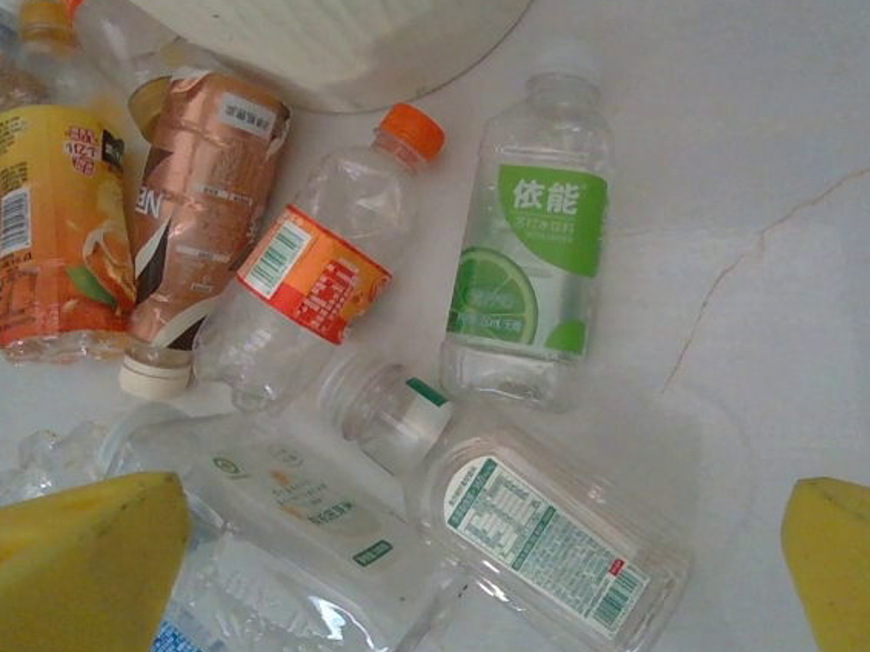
Taken left-right from the claw, the green-labelled bottle at 534,229 is located 20 mm to the right.
The distance from the camera to the green-labelled bottle at 534,229 comes out to 238 mm.
